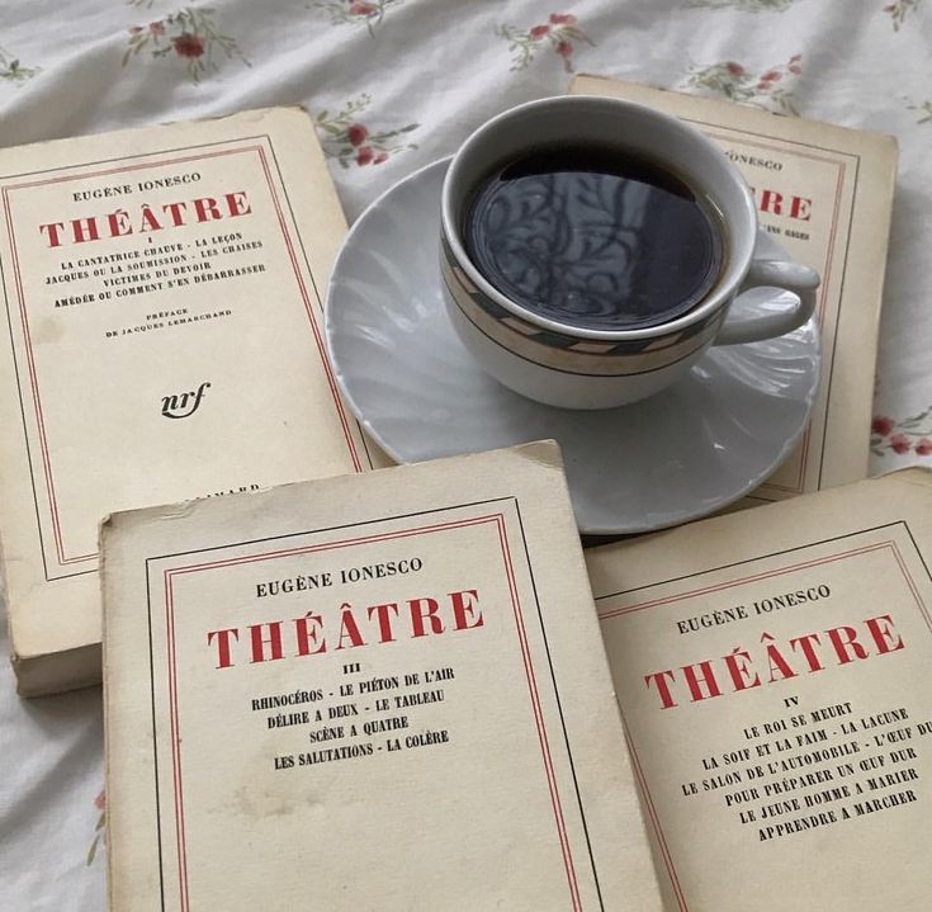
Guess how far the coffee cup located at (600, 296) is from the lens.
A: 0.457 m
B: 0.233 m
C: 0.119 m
A: 0.457 m
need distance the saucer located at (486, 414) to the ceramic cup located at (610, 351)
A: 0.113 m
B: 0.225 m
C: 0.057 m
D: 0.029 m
C: 0.057 m
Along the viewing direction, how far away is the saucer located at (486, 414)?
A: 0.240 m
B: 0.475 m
B: 0.475 m
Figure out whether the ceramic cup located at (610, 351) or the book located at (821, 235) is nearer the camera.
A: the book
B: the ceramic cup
B: the ceramic cup
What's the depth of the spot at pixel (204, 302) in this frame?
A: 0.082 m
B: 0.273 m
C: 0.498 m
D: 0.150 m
C: 0.498 m
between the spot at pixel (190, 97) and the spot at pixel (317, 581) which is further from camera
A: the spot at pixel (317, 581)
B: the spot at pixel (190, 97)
B: the spot at pixel (190, 97)
